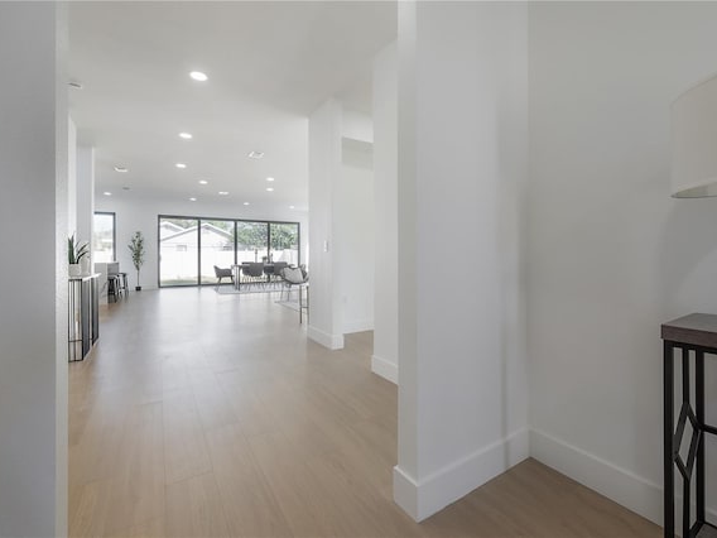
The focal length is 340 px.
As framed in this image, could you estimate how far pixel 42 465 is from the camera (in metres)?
0.74

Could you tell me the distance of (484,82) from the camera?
147 centimetres

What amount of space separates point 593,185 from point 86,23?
350 cm

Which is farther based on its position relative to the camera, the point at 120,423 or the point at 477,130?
the point at 120,423

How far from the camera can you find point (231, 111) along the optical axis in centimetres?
402

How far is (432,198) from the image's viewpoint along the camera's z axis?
1.31 metres

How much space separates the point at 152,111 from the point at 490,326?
4.49 m

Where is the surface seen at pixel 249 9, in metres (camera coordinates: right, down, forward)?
(-0.73, -1.76, 2.33)

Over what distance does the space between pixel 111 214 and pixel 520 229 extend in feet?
38.6

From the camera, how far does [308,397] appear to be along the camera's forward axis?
2.41 meters

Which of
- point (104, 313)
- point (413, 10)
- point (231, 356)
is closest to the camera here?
point (413, 10)

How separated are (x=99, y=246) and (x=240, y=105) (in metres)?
8.60

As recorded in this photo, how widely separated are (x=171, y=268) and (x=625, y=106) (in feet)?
39.5

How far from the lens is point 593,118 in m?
1.39

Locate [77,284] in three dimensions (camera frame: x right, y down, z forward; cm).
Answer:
(-264, 15, 332)

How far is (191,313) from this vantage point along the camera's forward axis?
6.02m

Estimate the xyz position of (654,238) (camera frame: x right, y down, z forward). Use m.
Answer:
(1.12, -0.12, 1.21)

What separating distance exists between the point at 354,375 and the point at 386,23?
9.02ft

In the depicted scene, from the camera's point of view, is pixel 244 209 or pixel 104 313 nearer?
pixel 104 313

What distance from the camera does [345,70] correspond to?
3.11 m

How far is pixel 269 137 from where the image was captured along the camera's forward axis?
4.88m

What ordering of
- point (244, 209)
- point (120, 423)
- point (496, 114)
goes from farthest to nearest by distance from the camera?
point (244, 209)
point (120, 423)
point (496, 114)

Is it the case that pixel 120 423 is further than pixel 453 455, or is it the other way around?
pixel 120 423
